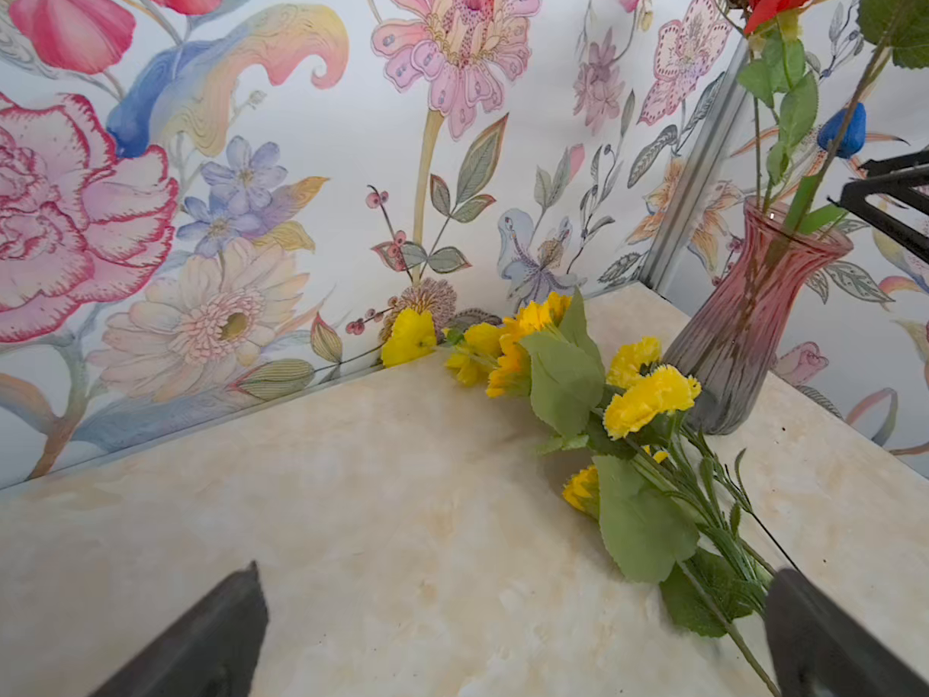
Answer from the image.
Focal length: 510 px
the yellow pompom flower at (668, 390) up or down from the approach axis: down
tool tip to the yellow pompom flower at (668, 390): 27.1 cm
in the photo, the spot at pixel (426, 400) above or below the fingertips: above
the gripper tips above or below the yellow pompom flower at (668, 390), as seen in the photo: below
